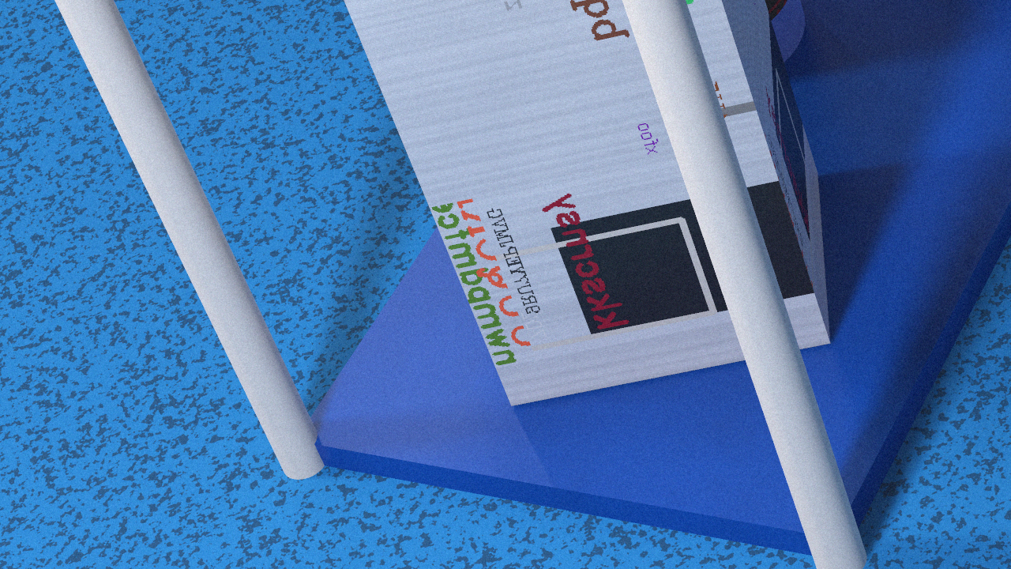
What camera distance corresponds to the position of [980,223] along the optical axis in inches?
32.87

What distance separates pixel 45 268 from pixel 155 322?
0.050 metres

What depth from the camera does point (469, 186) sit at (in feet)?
2.579

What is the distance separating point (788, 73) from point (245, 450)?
179mm

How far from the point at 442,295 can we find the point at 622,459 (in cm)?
8.7

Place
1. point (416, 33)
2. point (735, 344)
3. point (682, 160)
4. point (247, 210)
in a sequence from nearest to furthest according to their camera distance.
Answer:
1. point (682, 160)
2. point (416, 33)
3. point (735, 344)
4. point (247, 210)

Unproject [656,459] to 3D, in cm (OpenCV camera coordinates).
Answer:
(3.7, 4.2, 80.8)

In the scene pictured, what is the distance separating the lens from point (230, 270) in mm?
807

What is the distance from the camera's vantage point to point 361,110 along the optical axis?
95.7 cm

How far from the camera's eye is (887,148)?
0.866 metres

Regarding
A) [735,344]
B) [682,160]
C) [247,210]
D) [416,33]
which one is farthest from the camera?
[247,210]

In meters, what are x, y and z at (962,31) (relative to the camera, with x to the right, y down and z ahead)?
(0.122, -0.068, 0.891)

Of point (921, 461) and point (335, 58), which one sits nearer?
point (921, 461)

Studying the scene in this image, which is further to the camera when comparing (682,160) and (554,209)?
(554,209)

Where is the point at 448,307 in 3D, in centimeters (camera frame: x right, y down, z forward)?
(-1.5, 0.6, 87.1)

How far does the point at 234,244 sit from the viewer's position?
92.9 cm

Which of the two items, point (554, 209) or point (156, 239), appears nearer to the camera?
point (554, 209)

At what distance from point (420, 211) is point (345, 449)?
97 mm

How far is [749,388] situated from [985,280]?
2.63 inches

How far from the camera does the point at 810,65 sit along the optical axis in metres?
0.899

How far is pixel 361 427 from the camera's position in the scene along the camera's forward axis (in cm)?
84.7

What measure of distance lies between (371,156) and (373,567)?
159mm

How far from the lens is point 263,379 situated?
0.828 m
